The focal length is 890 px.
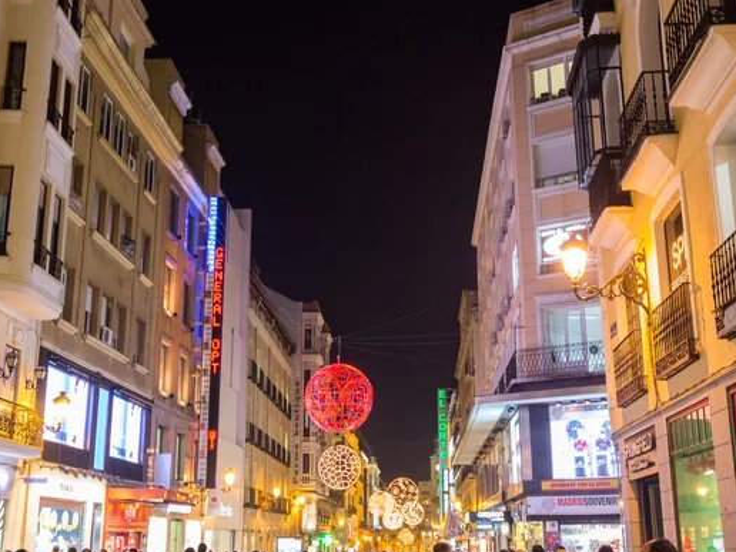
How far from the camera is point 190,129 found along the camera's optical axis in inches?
1447

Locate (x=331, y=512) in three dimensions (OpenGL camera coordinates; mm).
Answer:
(-3183, -20686, -78009)

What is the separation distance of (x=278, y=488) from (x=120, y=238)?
1115 inches

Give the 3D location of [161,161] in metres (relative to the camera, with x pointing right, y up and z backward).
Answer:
(-7.10, 3.93, -30.63)

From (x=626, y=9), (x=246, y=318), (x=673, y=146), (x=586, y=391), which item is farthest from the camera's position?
(x=246, y=318)

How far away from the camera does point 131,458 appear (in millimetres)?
26560

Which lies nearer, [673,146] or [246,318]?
[673,146]

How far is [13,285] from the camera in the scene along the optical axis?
58.2 ft

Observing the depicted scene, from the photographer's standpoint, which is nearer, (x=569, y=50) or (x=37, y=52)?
(x=37, y=52)

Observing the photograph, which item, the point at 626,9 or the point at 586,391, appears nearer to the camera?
the point at 626,9

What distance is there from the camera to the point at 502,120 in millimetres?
37674

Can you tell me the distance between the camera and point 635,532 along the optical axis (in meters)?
14.8

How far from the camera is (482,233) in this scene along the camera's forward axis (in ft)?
166

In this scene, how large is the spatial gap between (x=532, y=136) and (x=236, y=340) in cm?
1530

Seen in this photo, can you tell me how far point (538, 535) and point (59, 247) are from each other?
61.6 ft

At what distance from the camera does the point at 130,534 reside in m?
25.6

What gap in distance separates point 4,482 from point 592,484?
59.6 feet

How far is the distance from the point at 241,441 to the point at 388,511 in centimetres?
2141

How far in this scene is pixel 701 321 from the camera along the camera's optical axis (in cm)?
1076

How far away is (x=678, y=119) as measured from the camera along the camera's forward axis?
37.8 feet

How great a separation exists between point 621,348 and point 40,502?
13727 millimetres

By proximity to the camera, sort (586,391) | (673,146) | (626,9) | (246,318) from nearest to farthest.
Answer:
1. (673,146)
2. (626,9)
3. (586,391)
4. (246,318)

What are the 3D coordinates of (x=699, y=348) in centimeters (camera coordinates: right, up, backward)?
(399, -87, -1080)
